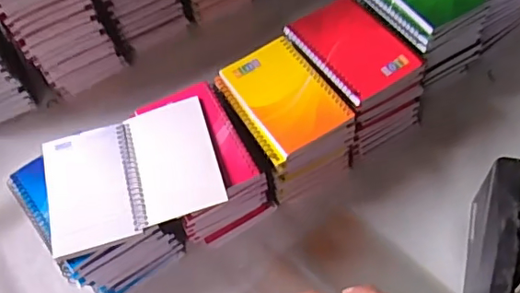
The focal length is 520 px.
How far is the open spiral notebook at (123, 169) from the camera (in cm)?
50.1
